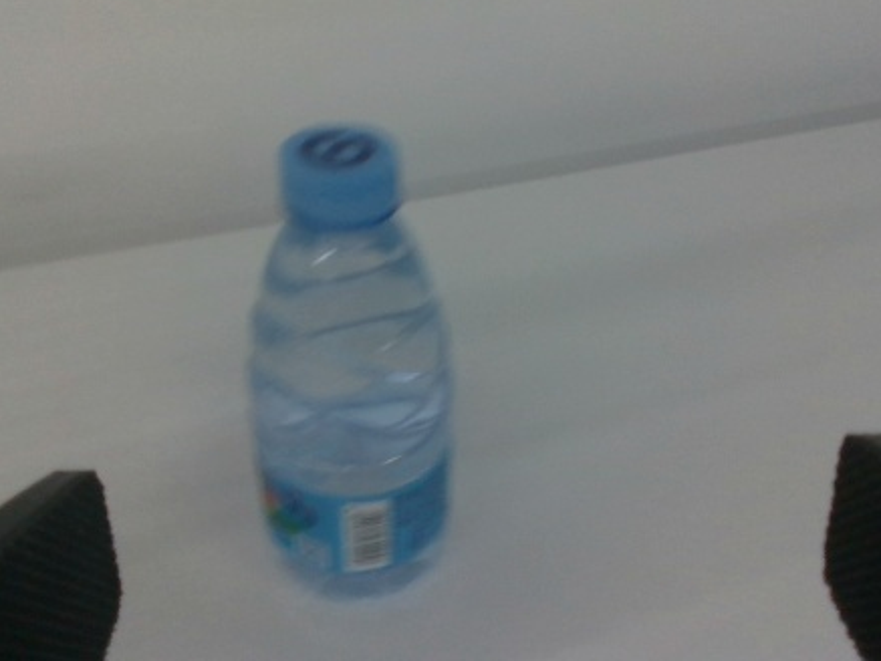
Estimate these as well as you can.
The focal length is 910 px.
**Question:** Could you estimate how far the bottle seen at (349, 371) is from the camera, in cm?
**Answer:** 26.3 centimetres or so.

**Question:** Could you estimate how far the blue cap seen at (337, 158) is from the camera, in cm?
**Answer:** 24.1 centimetres or so.

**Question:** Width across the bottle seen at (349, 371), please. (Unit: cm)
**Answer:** It measures about 6.1 centimetres.

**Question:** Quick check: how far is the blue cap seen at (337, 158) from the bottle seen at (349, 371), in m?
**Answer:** Looks like 0.062 metres.

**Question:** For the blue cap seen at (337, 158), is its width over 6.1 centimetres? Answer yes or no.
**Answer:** no

